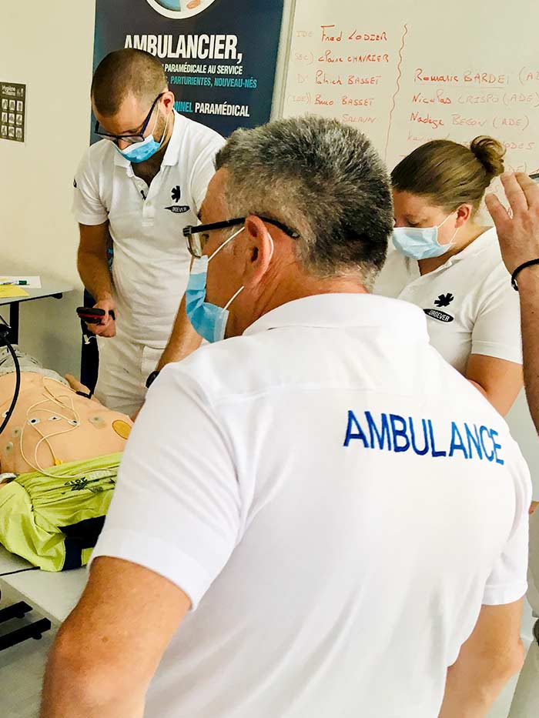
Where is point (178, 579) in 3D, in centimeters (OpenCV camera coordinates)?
(-9, 21, 63)

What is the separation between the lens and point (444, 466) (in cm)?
74

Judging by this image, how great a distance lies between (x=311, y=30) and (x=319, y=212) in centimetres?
210

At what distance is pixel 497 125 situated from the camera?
2.25m

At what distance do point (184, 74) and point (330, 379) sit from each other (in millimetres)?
2776

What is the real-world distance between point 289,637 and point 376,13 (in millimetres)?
2350

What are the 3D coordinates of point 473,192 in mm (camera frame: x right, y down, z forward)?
(553, -450, 1812)

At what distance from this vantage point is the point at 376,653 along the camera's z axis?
30.4 inches

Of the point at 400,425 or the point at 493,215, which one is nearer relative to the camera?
the point at 400,425

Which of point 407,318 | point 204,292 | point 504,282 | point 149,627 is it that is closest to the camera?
point 149,627

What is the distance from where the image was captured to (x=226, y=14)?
288cm

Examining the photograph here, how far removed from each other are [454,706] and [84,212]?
2.08 m

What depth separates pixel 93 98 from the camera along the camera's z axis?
2.14 meters

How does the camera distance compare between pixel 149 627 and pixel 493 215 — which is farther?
pixel 493 215

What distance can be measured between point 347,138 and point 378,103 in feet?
5.88

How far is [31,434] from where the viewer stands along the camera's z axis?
5.77 ft

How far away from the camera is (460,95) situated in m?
2.31

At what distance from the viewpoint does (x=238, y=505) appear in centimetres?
66

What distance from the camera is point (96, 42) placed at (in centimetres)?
338

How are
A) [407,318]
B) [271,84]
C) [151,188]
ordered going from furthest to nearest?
[271,84], [151,188], [407,318]

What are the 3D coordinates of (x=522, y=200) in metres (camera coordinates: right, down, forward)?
(0.48, -0.30, 1.27)

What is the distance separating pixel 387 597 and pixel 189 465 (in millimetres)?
276

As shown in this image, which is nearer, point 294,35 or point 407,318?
point 407,318
